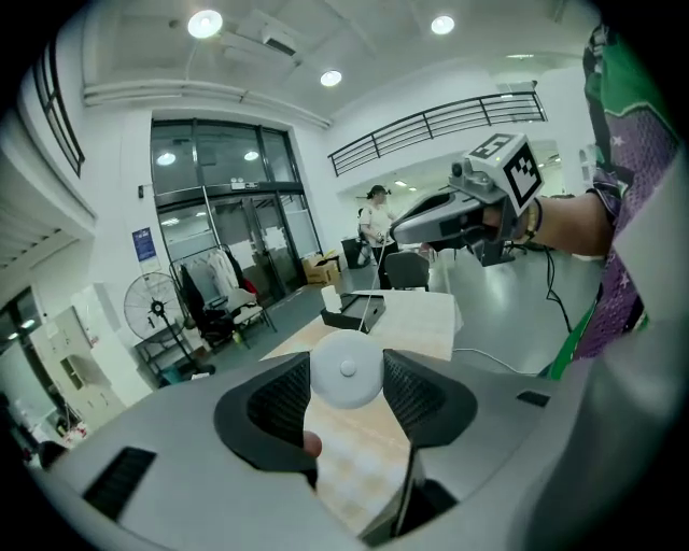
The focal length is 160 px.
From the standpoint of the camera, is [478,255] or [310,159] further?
[310,159]

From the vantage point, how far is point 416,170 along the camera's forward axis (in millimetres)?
4270

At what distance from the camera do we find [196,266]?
7.189ft

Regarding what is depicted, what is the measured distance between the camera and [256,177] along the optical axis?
132.39 inches

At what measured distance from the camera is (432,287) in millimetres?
2425

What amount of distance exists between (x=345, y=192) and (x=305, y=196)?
1613 millimetres

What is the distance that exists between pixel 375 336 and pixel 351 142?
5746 millimetres

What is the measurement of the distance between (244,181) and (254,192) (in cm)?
36.0

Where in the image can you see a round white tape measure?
(347, 383)

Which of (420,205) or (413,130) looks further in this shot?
(413,130)

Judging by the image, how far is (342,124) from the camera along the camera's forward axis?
4.26 meters

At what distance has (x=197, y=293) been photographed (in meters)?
2.17

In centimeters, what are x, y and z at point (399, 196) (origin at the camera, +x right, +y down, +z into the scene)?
(271.5, -376.6, 734.3)

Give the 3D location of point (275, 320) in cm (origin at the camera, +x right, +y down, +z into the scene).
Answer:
(-127.5, 86.9, 280.1)

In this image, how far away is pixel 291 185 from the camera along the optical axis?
403.6 centimetres

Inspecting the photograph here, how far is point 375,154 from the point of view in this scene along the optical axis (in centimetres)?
417.4

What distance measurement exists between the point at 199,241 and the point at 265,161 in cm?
260.8

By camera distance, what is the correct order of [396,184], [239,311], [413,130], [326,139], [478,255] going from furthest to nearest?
[396,184] > [326,139] > [413,130] > [239,311] > [478,255]
